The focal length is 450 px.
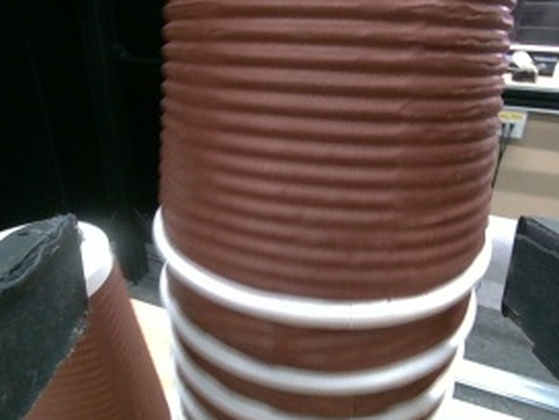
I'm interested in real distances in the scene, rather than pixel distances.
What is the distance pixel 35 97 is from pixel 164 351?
0.93m

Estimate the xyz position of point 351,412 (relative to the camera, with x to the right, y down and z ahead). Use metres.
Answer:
(0.016, 0.044, 0.098)

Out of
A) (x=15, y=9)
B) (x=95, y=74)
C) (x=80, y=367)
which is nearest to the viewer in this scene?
(x=80, y=367)

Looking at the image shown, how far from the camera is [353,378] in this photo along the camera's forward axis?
95 millimetres

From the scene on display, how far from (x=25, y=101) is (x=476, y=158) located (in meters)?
1.23

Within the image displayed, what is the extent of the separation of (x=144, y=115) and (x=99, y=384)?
55.78 inches

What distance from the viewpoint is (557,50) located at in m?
1.54

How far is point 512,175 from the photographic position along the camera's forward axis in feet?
4.64

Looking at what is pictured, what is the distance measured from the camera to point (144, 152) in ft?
5.03

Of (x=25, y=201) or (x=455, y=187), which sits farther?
(x=25, y=201)

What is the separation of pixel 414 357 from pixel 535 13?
1.82 metres

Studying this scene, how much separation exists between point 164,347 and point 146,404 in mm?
289

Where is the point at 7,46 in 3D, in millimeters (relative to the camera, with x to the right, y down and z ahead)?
(-646, -389, 1015)

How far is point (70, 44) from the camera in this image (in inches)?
45.50

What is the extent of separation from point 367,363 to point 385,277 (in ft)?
0.06

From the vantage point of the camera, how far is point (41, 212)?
1.18 m

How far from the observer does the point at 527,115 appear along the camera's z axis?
1334 mm

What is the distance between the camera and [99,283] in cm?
16.1

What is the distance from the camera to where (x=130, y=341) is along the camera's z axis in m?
0.18

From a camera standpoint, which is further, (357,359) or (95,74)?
(95,74)

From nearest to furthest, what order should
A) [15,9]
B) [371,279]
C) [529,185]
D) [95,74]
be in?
1. [371,279]
2. [15,9]
3. [95,74]
4. [529,185]

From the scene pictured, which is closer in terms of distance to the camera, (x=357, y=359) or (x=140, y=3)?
(x=357, y=359)

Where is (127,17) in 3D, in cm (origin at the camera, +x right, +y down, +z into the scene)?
(-47.0, -59.7, 134.7)
